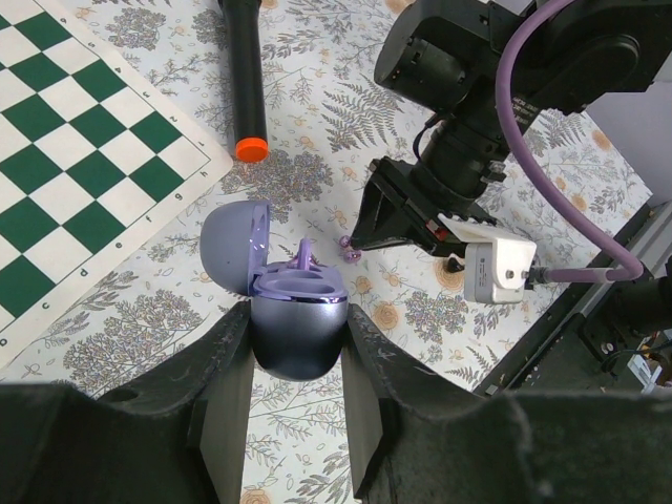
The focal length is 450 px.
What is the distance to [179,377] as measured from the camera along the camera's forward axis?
80mm

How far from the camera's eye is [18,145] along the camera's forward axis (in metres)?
0.368

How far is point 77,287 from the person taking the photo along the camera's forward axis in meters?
0.346

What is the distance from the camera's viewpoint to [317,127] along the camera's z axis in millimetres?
527

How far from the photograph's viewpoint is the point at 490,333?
518 mm

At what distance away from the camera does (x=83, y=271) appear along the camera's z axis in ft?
1.155

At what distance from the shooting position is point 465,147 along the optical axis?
13.36 inches

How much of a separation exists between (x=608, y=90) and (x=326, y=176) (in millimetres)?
284

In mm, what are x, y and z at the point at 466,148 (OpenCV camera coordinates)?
(95, -76, 339)

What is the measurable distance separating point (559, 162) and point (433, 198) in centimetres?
45.5

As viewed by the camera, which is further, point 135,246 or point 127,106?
point 127,106

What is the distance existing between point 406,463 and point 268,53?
55.7 centimetres

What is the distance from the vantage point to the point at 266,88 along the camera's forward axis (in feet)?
1.695

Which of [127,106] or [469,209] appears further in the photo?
[127,106]

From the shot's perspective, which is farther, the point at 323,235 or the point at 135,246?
the point at 323,235

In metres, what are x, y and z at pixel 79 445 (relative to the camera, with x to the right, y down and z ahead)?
(-0.023, 0.018, 0.039)

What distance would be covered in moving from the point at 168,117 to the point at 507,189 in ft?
1.465

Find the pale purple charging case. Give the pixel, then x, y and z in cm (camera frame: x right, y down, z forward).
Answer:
(297, 315), at (-1.0, 1.6, 11.6)
